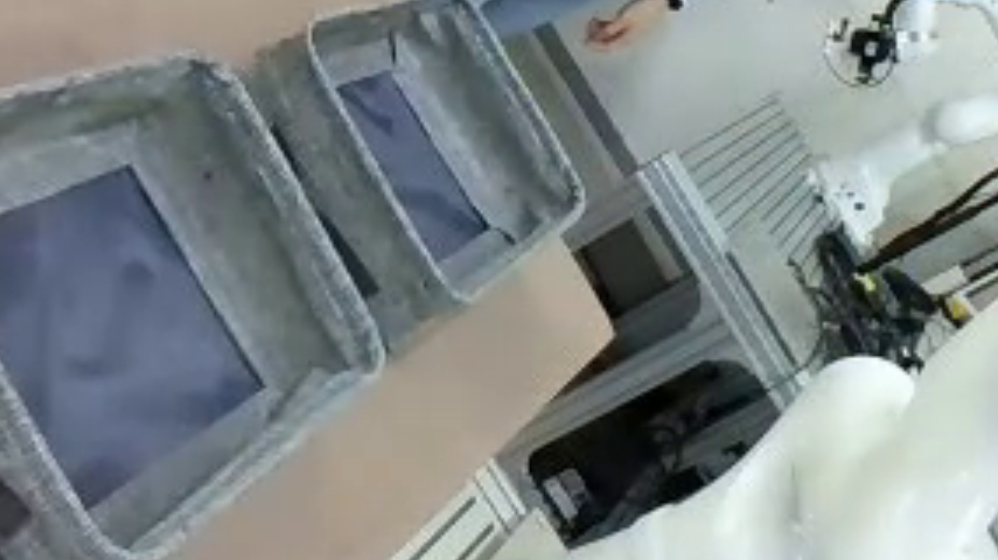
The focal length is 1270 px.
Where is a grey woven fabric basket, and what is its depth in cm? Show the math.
Position in the image: (439, 176)
Endpoints: (348, 15), (493, 279)
Size in pixels = sqrt((493 - 348)^2 + (279 - 15)^2) = 301 px
Actual size ≈ 24.1 cm
Depth = focal length * actual size / size in pixels = 1270 * 24.1 / 301 = 101.7 cm
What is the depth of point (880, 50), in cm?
261.1
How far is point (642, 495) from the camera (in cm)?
247.5
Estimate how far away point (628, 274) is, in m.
2.800
